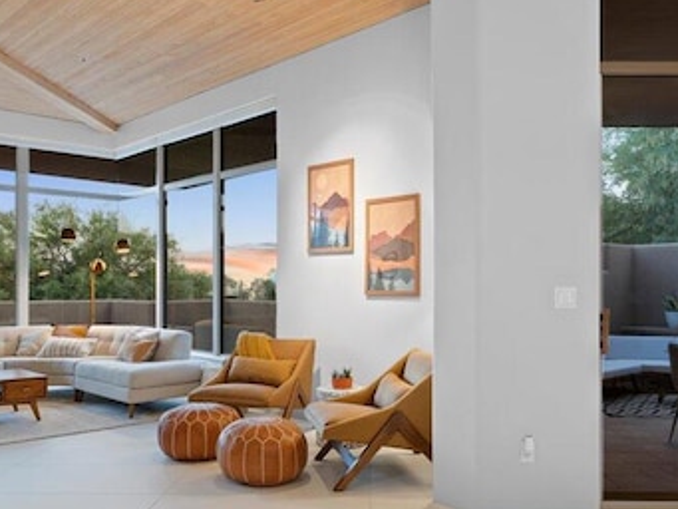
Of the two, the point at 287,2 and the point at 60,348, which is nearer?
the point at 287,2

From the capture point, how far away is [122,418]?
6625 mm

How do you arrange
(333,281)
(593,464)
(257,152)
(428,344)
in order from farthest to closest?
(257,152) → (333,281) → (428,344) → (593,464)

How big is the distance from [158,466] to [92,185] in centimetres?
624

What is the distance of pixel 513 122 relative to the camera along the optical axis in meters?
3.80

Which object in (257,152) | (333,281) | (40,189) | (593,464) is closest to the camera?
(593,464)

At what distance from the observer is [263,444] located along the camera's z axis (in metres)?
4.28

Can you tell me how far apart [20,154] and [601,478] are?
8.74 metres

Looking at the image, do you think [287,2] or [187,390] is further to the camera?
[187,390]

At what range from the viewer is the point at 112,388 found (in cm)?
699

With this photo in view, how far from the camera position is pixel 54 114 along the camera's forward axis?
9215mm

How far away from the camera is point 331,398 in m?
5.33

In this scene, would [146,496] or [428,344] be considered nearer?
[146,496]

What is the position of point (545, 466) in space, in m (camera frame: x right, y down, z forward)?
(1.21, 1.23, 3.72)

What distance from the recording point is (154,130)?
897cm

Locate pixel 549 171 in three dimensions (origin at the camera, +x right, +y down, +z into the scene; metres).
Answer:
(1.24, -0.48, 3.79)

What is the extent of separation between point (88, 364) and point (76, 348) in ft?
3.07

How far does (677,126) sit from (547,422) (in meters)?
1.94

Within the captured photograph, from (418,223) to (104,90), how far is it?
479cm

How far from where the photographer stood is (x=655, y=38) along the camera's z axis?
153 inches

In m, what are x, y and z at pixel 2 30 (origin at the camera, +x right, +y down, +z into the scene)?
(-3.27, -2.18, 6.52)

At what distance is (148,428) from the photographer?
6198mm

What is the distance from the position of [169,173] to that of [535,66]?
635cm
